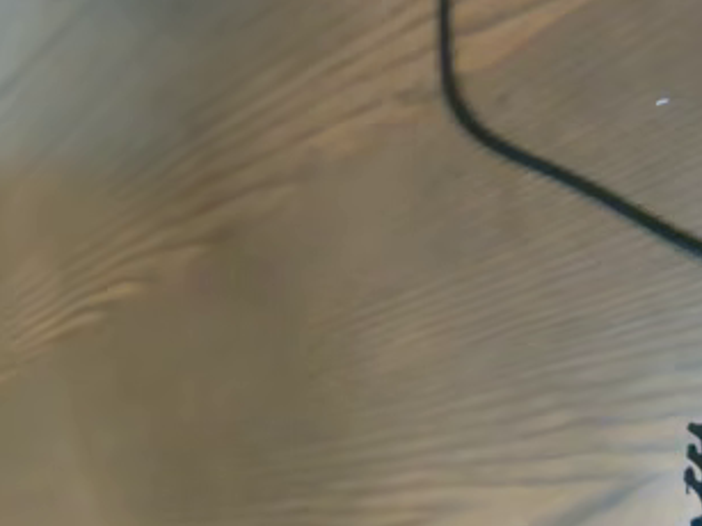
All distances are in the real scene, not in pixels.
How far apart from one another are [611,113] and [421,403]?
0.522ft

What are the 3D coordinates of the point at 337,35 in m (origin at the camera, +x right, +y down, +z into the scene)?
(-0.007, -0.117, 0.377)

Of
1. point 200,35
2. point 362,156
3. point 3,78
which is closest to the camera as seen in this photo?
point 362,156

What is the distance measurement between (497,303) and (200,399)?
22.7 centimetres

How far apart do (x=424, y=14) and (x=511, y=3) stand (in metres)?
0.044

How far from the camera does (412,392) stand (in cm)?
36.7

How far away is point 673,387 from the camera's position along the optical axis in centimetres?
28.8

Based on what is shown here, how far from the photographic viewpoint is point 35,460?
0.633 meters

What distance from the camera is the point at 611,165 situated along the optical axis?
294 mm

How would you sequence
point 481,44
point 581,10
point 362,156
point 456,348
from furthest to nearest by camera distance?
point 362,156 > point 456,348 > point 481,44 > point 581,10

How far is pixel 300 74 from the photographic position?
0.396 metres

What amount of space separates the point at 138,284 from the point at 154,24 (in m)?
0.177

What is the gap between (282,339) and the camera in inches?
16.63

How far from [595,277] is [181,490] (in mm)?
322

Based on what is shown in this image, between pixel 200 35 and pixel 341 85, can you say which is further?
pixel 200 35

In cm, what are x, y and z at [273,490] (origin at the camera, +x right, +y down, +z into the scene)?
(-4.6, 13.3, 43.7)

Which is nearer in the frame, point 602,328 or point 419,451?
point 602,328

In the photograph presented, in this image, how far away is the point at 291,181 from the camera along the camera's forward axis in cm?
40.6

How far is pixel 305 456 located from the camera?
1.371 feet

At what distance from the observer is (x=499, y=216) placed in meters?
0.328

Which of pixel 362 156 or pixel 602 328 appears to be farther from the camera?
pixel 362 156

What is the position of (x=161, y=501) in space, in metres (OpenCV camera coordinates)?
(-0.132, 0.166, 0.512)

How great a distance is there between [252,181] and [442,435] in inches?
6.98
